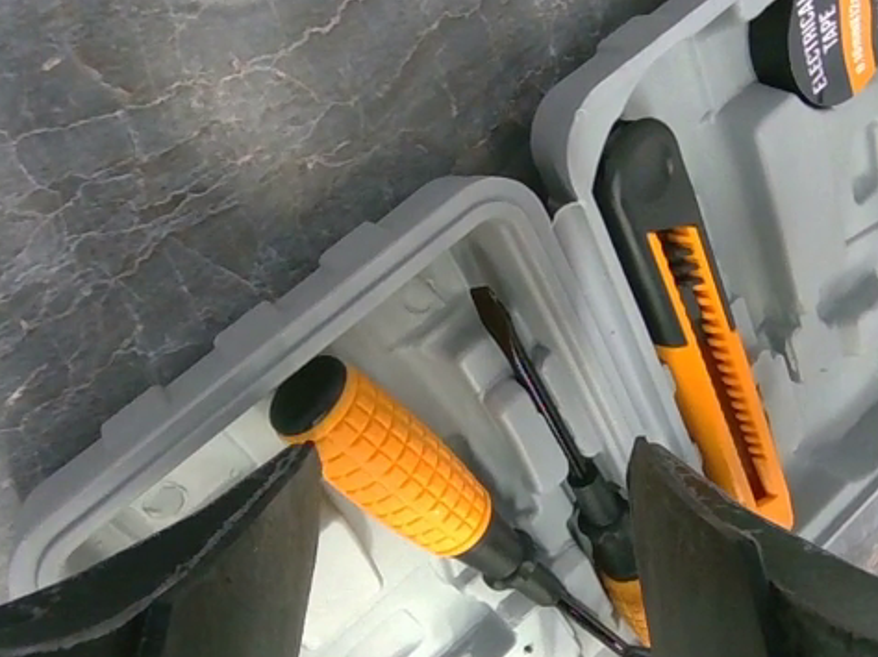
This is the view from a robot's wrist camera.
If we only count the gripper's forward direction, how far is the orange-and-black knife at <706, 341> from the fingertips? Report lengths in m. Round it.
0.06 metres
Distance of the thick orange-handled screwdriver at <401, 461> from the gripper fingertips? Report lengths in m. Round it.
0.02 metres
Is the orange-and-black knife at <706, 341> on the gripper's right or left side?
right
